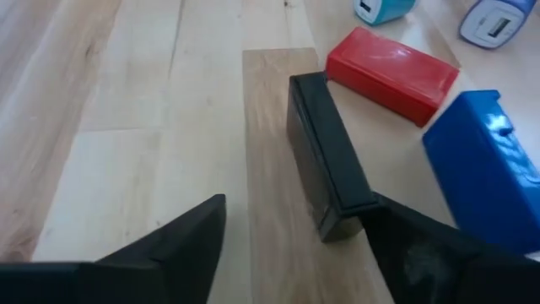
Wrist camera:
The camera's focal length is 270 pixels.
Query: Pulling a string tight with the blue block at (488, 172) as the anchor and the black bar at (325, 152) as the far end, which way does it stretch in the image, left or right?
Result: Left
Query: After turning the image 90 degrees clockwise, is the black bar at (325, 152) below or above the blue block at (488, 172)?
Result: Above
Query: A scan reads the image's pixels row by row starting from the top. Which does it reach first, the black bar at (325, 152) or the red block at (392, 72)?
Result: The red block
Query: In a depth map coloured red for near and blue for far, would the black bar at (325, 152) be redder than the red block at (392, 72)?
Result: Yes
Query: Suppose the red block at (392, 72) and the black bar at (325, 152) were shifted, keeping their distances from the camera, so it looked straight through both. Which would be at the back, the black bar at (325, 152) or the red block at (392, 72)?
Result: The red block
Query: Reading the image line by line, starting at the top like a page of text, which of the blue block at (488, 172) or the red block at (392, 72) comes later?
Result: The blue block
